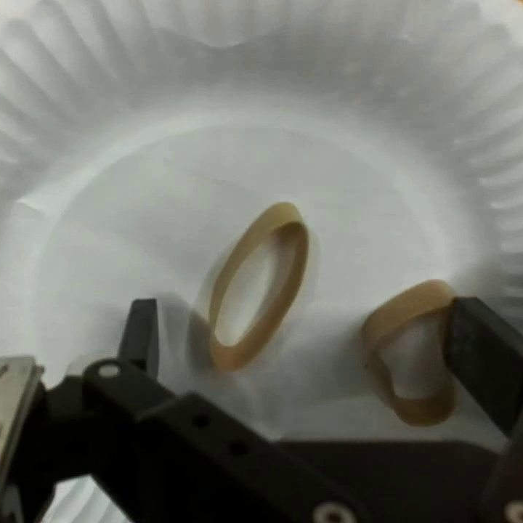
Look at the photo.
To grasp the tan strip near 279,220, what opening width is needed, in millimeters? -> 26mm wide.
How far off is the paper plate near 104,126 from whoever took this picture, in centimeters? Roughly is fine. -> The paper plate near 104,126 sits about 15cm away.
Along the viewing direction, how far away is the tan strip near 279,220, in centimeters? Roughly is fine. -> Somewhere near 16cm.
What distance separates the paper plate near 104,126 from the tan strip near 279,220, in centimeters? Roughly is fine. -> It's about 6cm.
